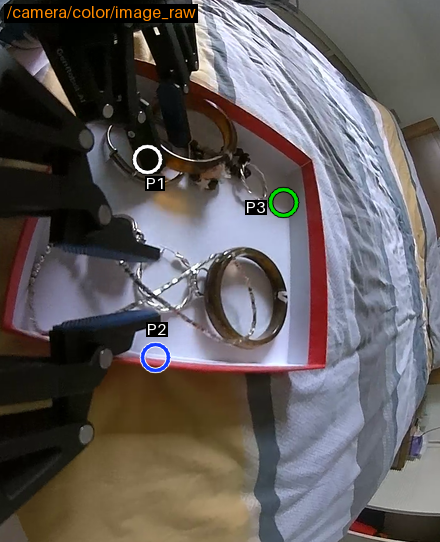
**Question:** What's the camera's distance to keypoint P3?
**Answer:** Around 0.245 m.

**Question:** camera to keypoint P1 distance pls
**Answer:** Around 0.153 m.

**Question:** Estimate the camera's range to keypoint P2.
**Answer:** Around 0.133 m.

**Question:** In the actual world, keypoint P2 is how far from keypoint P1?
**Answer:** Around 0.126 m.

